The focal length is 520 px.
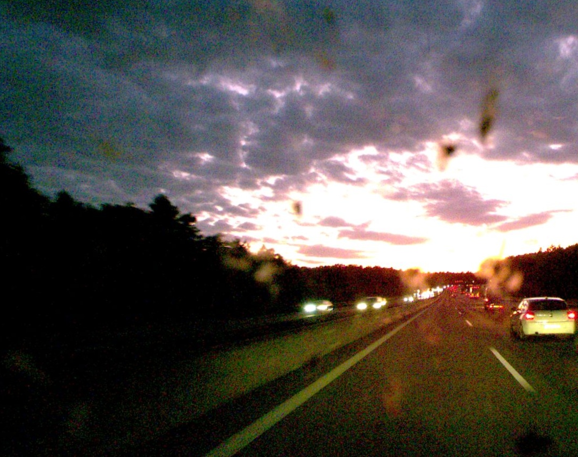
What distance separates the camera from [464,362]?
1055 centimetres

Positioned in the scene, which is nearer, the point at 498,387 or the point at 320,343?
the point at 498,387

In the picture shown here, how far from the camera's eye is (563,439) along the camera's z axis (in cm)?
453

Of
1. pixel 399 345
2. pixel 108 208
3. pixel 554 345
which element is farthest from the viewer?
pixel 108 208

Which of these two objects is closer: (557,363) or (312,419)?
(312,419)

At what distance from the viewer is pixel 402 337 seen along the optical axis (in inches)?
707

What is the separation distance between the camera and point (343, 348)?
14.8 meters

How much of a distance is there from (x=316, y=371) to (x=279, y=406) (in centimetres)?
335

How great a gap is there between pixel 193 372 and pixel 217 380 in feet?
2.22

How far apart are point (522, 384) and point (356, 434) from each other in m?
3.71

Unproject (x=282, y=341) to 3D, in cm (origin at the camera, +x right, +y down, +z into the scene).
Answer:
(-16, 234, 1123)

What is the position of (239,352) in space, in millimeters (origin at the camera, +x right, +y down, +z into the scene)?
(-823, 2037, 9050)

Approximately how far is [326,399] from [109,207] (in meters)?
83.0

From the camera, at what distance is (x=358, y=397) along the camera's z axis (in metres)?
7.48

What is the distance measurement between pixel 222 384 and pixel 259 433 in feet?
7.66

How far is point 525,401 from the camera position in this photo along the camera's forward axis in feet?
20.9

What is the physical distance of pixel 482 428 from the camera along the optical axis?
206 inches

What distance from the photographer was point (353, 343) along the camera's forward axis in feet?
54.9

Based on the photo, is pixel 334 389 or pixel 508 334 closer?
pixel 334 389

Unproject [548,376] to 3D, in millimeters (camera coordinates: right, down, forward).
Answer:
(4415, 2521, 8143)

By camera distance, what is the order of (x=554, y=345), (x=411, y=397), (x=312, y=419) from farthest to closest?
1. (x=554, y=345)
2. (x=411, y=397)
3. (x=312, y=419)

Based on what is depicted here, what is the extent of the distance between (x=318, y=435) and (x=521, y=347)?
30.8 feet

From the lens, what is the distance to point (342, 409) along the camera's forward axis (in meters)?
6.76
